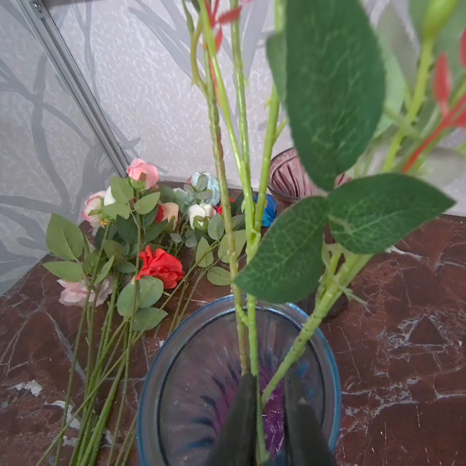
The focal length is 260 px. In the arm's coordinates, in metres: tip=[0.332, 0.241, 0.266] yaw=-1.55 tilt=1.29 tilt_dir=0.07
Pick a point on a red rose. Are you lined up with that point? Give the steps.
Red rose: at (164, 267)
Spot straight below the gripper: below the picture
Gap right in the picture ≈ -0.186 m
Gap up in the picture ≈ 0.231 m
Picture right, in the arm's axes = (cos(yaw), sin(yaw)) = (cos(-1.55), sin(-1.55)) = (0.021, -1.000)
Picture up, in the arm's axes = (-sin(yaw), cos(yaw)) = (1.000, 0.021)
Move = gap right * picture right + gap up * picture up = -0.186 * (0.021, -1.000) + 0.231 * (1.000, 0.021) = (0.227, 0.191) m
Target = tip + move = (0.332, 0.241) + (0.227, 0.191) = (0.559, 0.432) m
Distance to move = sqrt(0.227^2 + 0.191^2) = 0.297 m
Lined up (within 0.02 m)? 0.297 >= 0.02, so no
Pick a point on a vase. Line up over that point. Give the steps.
Vase: at (192, 381)
Spot straight below the gripper: below the picture
Gap right in the picture ≈ -0.053 m
Gap up in the picture ≈ 0.024 m
Picture right, in the arm's axes = (cos(yaw), sin(yaw)) = (cos(-1.55), sin(-1.55)) = (0.021, -1.000)
Picture up, in the arm's axes = (-sin(yaw), cos(yaw)) = (1.000, 0.021)
Move = gap right * picture right + gap up * picture up = -0.053 * (0.021, -1.000) + 0.024 * (1.000, 0.021) = (0.023, 0.054) m
Target = tip + move = (0.332, 0.241) + (0.023, 0.054) = (0.355, 0.295) m
Distance to move = sqrt(0.023^2 + 0.054^2) = 0.059 m
Lined up already (within 0.02 m)? 0.059 >= 0.02, so no
